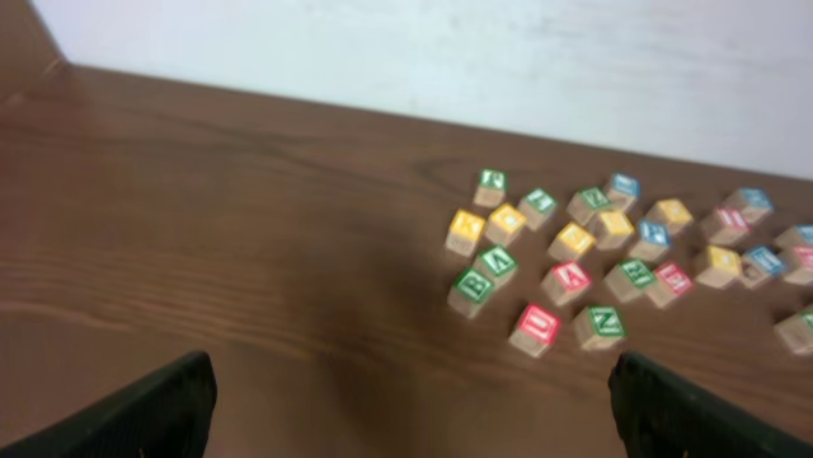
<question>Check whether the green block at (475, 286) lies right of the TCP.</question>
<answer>Yes.</answer>
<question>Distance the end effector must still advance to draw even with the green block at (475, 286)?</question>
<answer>Counting only the direction the gripper points, the green block at (475, 286) is ahead of the jaw tips by 247 mm.</answer>
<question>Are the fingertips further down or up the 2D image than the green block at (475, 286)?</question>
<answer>In the 2D image, the fingertips appear further down.</answer>
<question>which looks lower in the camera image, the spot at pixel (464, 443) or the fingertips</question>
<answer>The spot at pixel (464, 443) is lower in the camera image.</answer>
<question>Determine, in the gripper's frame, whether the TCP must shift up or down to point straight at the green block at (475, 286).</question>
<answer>In the gripper frame, pointing straight at the green block at (475, 286) requires the gripper to move down.</answer>
